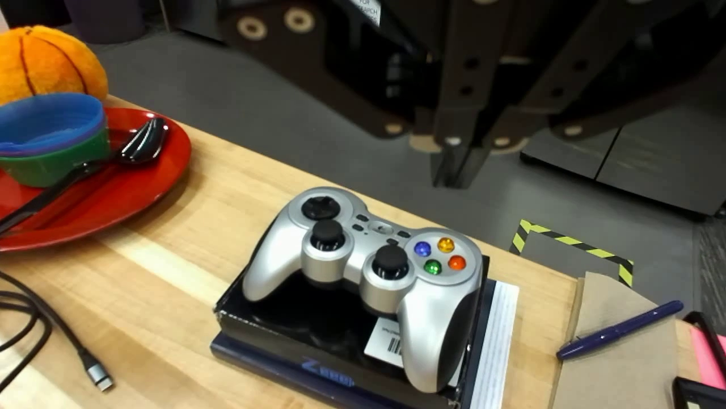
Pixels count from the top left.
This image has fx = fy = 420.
How far away does pixel (79, 112) sit from the point where this was shot? A rough figure will do. -> 39cm.
